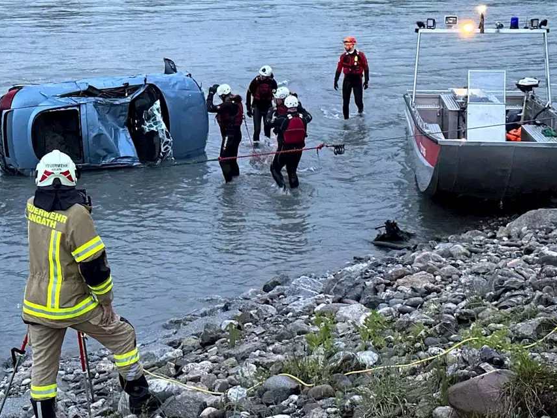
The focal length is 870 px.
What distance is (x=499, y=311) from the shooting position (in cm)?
613

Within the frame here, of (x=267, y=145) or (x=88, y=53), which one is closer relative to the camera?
(x=267, y=145)

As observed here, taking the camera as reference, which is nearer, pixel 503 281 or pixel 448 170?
pixel 503 281

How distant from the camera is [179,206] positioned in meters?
12.3

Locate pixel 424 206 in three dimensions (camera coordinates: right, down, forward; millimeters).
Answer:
(1992, -31, 11948)

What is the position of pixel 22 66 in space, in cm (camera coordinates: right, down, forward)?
(-681, -380, 2297)

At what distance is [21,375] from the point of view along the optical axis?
6.74 m

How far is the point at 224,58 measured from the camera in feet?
80.2

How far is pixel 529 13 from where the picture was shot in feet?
114

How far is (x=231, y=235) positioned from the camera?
434 inches

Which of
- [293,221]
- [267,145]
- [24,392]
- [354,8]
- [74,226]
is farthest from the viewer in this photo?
[354,8]

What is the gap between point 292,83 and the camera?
20.9m

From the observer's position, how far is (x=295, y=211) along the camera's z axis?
12007 millimetres

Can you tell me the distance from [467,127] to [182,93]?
442 cm

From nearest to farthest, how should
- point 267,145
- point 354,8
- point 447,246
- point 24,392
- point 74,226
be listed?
point 74,226 → point 24,392 → point 447,246 → point 267,145 → point 354,8

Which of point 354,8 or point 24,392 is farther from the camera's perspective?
point 354,8

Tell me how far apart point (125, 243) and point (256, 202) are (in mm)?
2362

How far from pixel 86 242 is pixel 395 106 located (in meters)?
14.7

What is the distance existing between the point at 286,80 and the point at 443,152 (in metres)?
11.5

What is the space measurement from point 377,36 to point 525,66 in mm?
5929

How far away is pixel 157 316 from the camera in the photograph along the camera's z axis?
28.0 feet

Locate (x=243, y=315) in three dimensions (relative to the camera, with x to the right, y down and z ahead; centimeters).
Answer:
(-30, 91, 749)

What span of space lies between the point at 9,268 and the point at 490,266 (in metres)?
5.39
